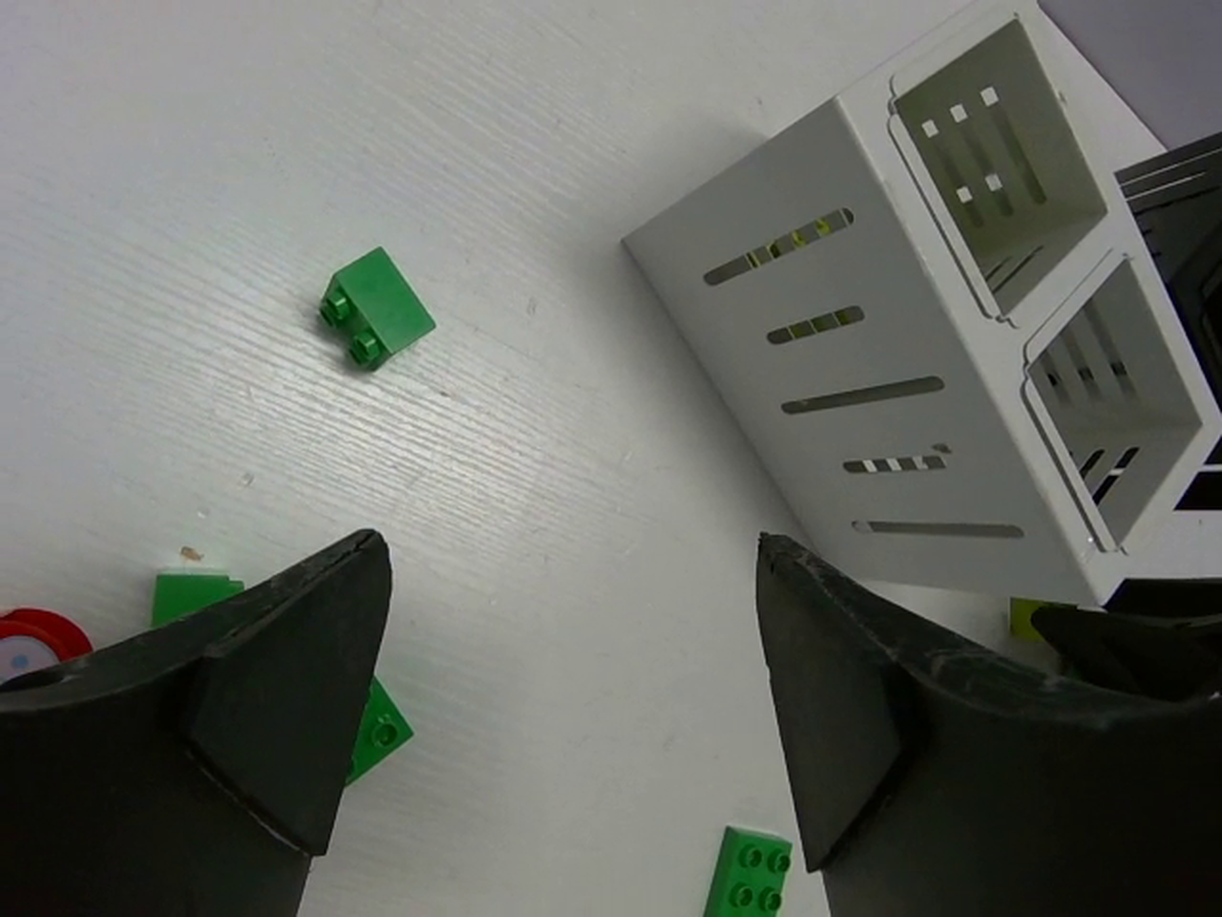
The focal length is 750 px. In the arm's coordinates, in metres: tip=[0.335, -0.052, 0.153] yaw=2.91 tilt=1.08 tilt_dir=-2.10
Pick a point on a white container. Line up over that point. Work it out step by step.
White container: pixel (936, 346)
Going straight down, the gripper lands at: (395, 552)
Error right in the picture ≈ 0.136 m
Error up in the picture ≈ 0.064 m
Picture right, in the arm's axes = (cos(yaw), sin(yaw)) = (cos(2.91), sin(2.91)) = (-0.973, 0.230)
Picture up, in the arm's axes = (-sin(yaw), cos(yaw)) = (-0.230, -0.973)
Move = error right · picture right + error up · picture up = 0.136 · (-0.973, 0.230) + 0.064 · (-0.230, -0.973) = (-0.147, -0.031) m
New position = tip + move = (0.335, -0.052) + (-0.147, -0.031) = (0.188, -0.083) m
Length of the move = √((-0.147)² + (-0.031)²) = 0.150 m
Already lined up (within 0.02 m)? 0.150 ≥ 0.02, so no
